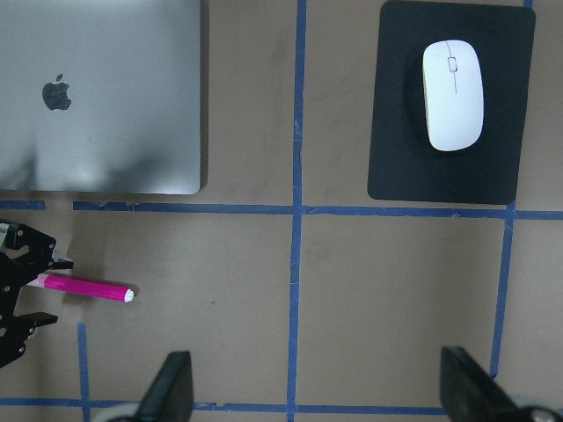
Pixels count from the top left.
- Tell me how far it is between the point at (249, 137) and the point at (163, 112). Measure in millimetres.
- around 95 millimetres
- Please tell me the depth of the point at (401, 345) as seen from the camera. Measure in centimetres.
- around 48.0 centimetres
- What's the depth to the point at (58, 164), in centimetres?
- around 44.4 centimetres
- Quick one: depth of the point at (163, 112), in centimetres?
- around 43.7 centimetres
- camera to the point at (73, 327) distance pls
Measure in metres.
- around 0.478 metres
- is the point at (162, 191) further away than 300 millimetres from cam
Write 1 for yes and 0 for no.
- 1
